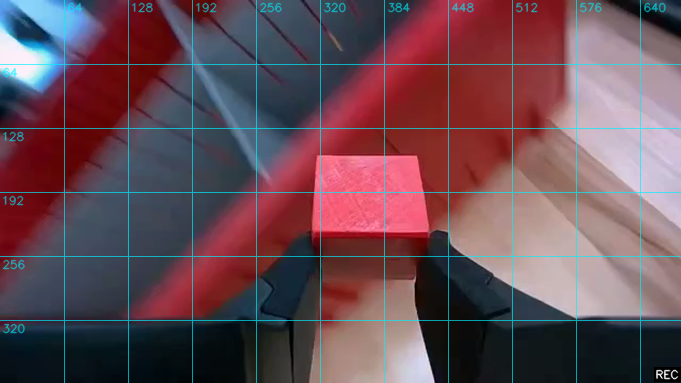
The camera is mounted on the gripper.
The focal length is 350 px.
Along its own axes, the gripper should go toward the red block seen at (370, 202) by 0 centimeters to the left and 2 centimeters up.
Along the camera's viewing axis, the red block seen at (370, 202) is 10 centimeters out.
